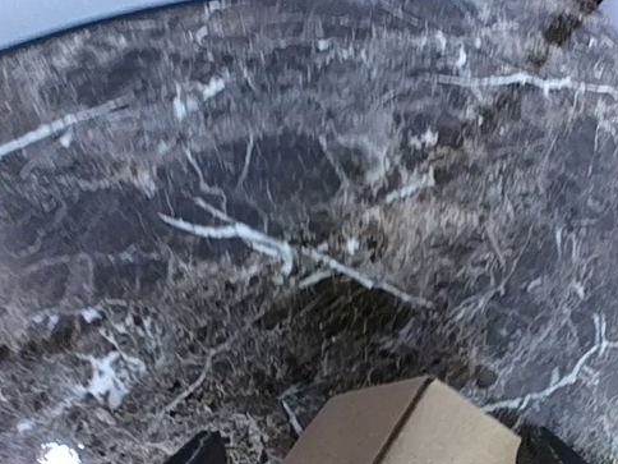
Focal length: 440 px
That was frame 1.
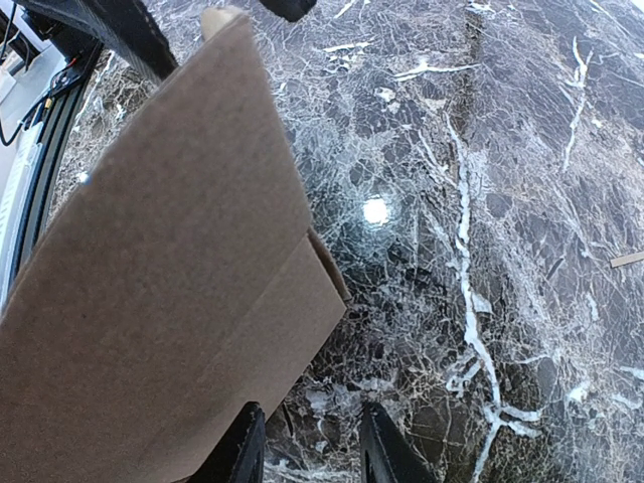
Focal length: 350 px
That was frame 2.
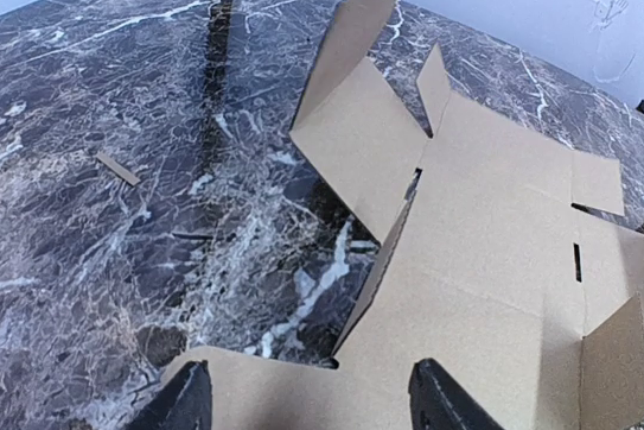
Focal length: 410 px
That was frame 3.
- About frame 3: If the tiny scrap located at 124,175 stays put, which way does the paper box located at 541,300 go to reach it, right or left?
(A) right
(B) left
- (B)
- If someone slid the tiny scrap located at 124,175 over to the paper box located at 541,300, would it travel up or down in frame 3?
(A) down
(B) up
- (A)
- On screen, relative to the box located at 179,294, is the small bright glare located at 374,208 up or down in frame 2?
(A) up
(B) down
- (A)
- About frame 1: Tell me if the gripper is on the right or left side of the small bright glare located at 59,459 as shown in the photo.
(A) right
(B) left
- (A)
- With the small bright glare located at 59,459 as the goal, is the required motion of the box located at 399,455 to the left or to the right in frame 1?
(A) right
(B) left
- (B)
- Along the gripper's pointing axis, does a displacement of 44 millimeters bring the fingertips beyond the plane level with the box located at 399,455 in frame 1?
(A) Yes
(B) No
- (A)
